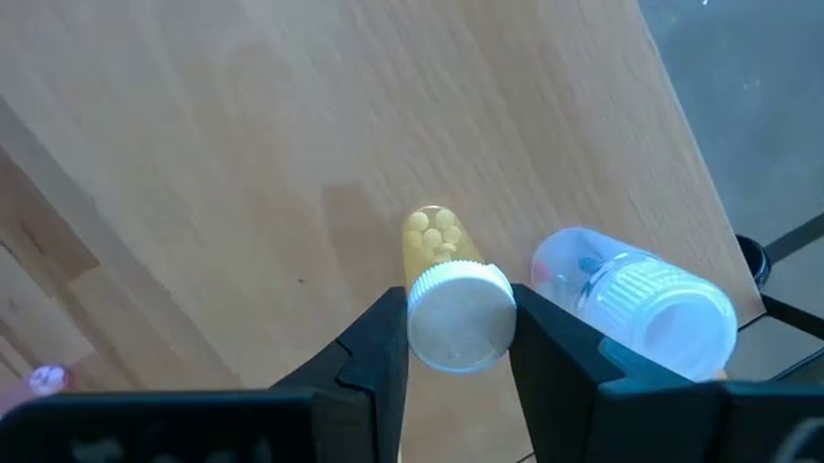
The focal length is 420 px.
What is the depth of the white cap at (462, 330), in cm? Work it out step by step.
Physical span ≈ 2.6 cm
Edge pixels: (462, 261), (462, 372)
Apparent span = 372 − 261 = 111 px
Distance from the camera = focal length × physical span / apparent span = 420 × 2.6 / 111 = 9.8 cm
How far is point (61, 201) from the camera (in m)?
0.275
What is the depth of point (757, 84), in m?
1.168
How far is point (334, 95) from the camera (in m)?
0.141
